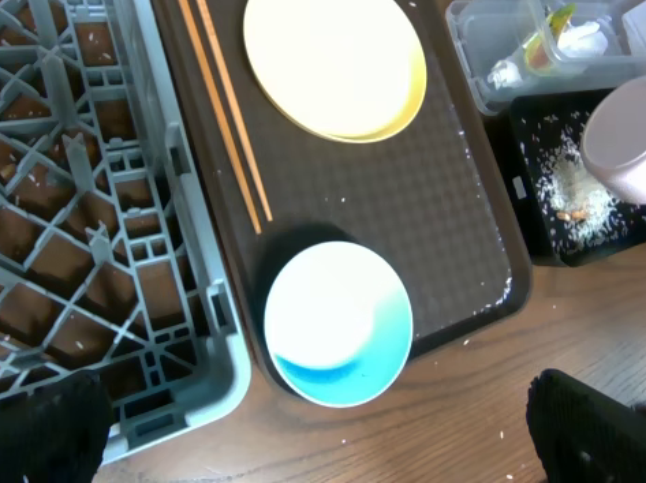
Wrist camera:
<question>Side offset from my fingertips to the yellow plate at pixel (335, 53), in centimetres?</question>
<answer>right by 2.1 centimetres</answer>
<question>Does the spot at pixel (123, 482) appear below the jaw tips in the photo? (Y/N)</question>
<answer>Y</answer>
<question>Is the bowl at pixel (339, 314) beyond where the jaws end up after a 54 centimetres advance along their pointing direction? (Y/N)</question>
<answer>N</answer>
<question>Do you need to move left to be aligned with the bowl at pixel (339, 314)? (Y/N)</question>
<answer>N</answer>
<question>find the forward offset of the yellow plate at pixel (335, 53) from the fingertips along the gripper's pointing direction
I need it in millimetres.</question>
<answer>around 388 millimetres</answer>
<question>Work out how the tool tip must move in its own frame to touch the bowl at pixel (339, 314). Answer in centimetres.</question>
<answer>right by 2.2 centimetres; down by 14.8 centimetres; forward by 23.3 centimetres</answer>
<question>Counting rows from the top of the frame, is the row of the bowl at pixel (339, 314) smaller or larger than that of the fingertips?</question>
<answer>smaller</answer>
